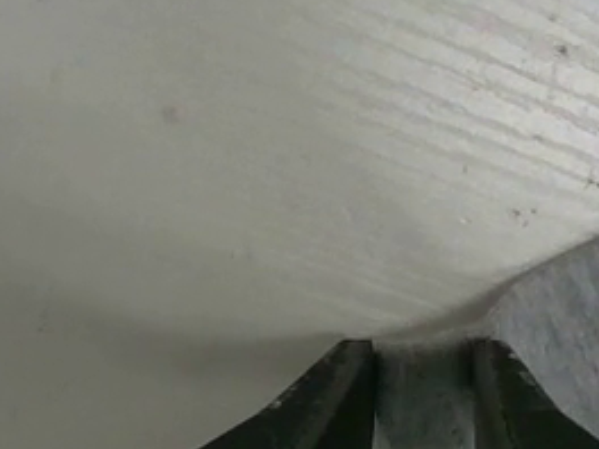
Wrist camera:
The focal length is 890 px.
Q1. How far off is the spot at (307, 191) from whoever took this picture in cm? A rough figure will do.
A1. 15 cm

Q2. How far off is the spot at (218, 69) from whoever took this picture in cm? A rough figure will do.
A2. 14 cm

Q3. How far off is the spot at (416, 359) from whoever took this picture in cm? A rough figure will do.
A3. 15 cm

